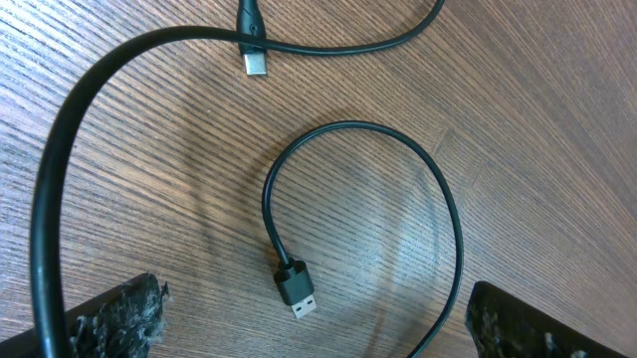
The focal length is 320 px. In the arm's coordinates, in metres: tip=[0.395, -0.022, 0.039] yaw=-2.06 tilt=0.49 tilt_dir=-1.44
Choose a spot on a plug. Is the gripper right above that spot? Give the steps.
Plug: pixel (293, 279)
Where the gripper would land: (272, 239)
Offset right in the image ≈ 0.008 m
Offset up in the image ≈ -0.019 m
Image right, in the arm's axes = (cos(yaw), sin(yaw)) = (cos(-2.06), sin(-2.06)) = (-0.470, -0.883)
Image up, in the arm's axes = (-sin(yaw), cos(yaw)) = (0.883, -0.470)
Move = offset right × image right + offset up × image up = 0.008 × (-0.470, -0.883) + (-0.019) × (0.883, -0.470) = (-0.021, 0.002) m
Goal = tip + move = (0.395, -0.022) + (-0.021, 0.002) = (0.374, -0.020) m
Distance to move = √((-0.021)² + 0.002²) = 0.021 m
Lined up (within 0.02 m)? 0.021 ≥ 0.02, so no
